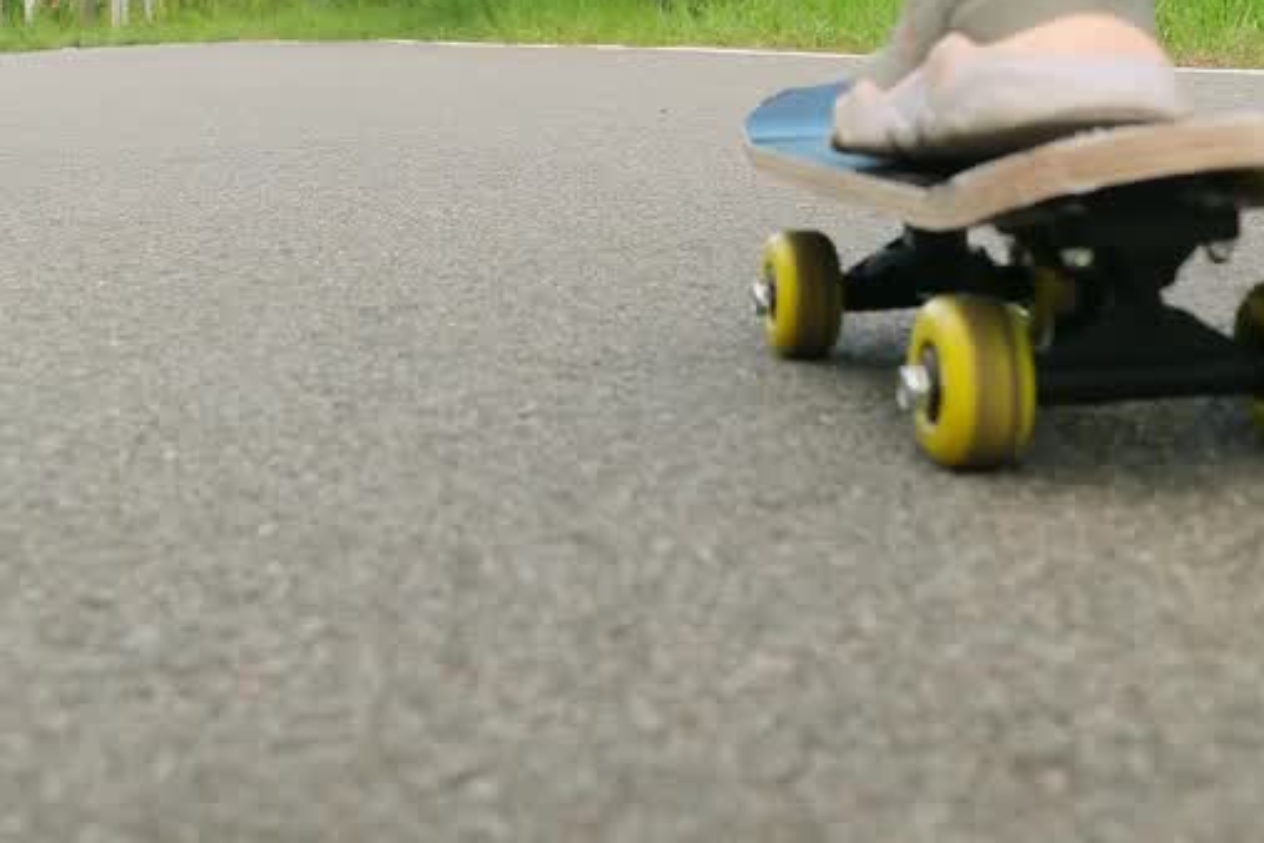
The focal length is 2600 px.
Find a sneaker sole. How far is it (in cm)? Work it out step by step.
Position in the image: (1003, 100)
Edges: (834, 120), (1178, 85)
Span in pixels = √((1178 - 834)² + (120 - 85)²) = 346 px
Physical span ≈ 11.0 cm
Depth = focal length · physical span / span in pixels = 2600 · 11.0 / 346 = 82.7 cm
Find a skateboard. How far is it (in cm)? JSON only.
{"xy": [1073, 269], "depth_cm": 89.2}
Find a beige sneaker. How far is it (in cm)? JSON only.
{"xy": [1016, 31], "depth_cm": 83.5}
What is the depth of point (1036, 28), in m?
0.832
